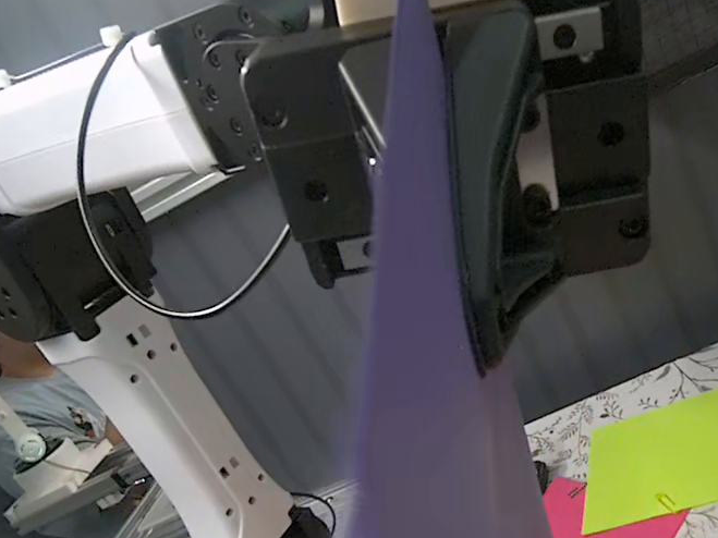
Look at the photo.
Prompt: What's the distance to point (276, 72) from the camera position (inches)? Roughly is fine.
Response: 8 in

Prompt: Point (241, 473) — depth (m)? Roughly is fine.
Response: 0.55 m

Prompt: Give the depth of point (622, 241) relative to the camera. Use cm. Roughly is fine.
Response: 19 cm

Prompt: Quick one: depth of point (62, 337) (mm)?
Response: 495 mm

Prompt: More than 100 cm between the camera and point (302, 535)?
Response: no

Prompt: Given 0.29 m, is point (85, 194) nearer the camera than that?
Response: no

